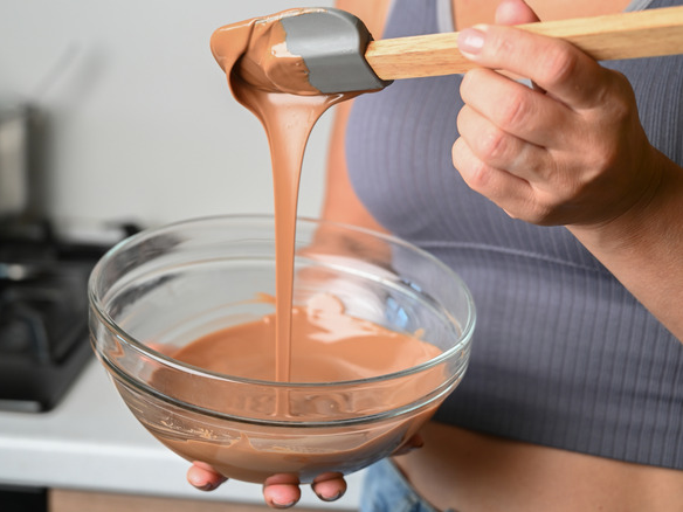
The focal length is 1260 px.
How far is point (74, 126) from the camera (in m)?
1.365
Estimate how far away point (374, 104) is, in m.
0.872
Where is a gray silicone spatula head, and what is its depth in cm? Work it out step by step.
Position in the image: (332, 49)
Edge pixels: (294, 14), (377, 90)
Apparent span = √((377 - 294)² + (90 - 14)²) = 113 px
Physical span ≈ 6.1 cm
Depth = focal length · physical span / apparent span = 1260 · 6.1 / 113 = 68.0 cm
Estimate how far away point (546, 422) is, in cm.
82.9
